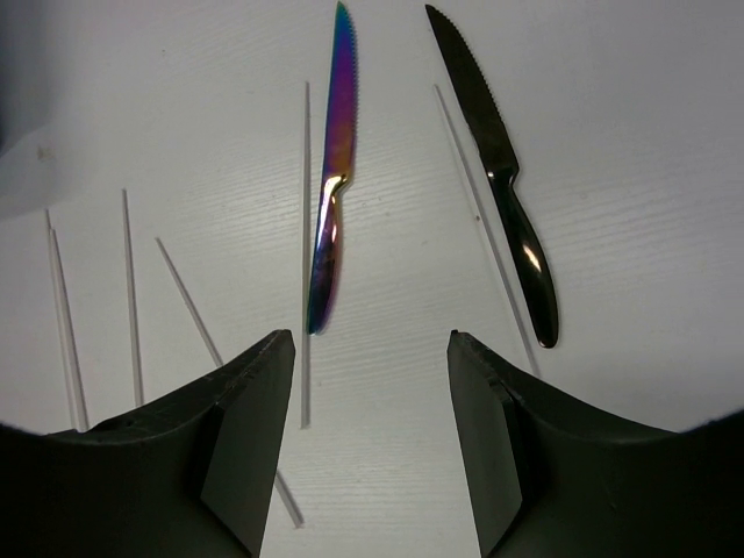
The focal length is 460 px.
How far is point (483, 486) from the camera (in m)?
0.10
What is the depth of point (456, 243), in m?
0.28
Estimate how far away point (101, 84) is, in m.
0.36
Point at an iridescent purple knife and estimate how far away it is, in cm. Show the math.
Location: (342, 93)
Edge pixels: (323, 168), (351, 171)
Apparent size = sqrt((351 - 323)^2 + (171 - 168)^2) = 28 px
True size ≈ 1.9 cm
Distance from the camera = focal length * true size / apparent size = 460 * 1.9 / 28 = 31.2 cm
